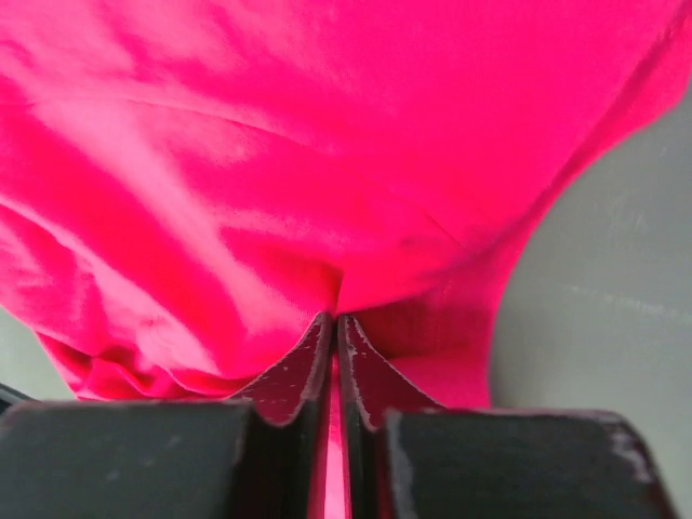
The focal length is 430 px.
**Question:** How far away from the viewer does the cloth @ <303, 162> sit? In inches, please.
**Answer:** 5.8

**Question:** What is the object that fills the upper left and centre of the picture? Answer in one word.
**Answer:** Fabric

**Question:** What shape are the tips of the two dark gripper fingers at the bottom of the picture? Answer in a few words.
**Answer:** Tapered to a point

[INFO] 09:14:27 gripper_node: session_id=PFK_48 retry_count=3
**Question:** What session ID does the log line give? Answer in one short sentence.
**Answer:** The session ID is PFK_48.

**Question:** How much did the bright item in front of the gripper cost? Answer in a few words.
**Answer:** Can't tell from the photo

